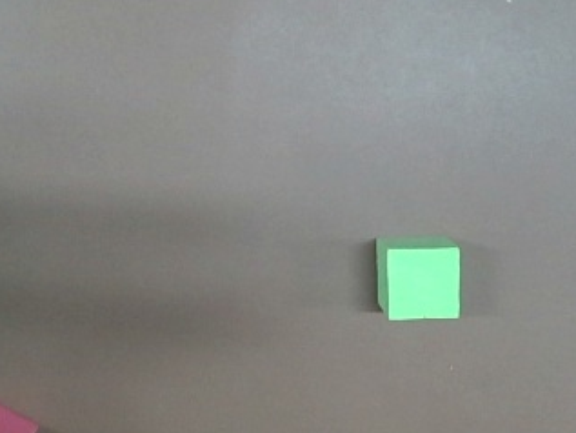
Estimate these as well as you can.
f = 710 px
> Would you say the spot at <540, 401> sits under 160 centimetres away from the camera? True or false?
true
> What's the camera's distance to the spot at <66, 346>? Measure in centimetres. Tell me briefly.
The depth of the spot at <66, 346> is 64.6 centimetres.
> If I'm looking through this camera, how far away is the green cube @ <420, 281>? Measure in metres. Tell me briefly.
From the viewpoint of this photo, the green cube @ <420, 281> is 0.570 metres away.
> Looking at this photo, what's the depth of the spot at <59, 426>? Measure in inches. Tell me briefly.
In this image, the depth of the spot at <59, 426> is roughly 25.9 inches.
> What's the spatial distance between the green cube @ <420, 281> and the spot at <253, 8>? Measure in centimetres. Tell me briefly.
distance from the green cube @ <420, 281> to the spot at <253, 8> is roughly 26.8 centimetres
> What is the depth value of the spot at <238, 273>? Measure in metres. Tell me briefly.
The z-distance from the camera to the spot at <238, 273> is 0.633 metres.
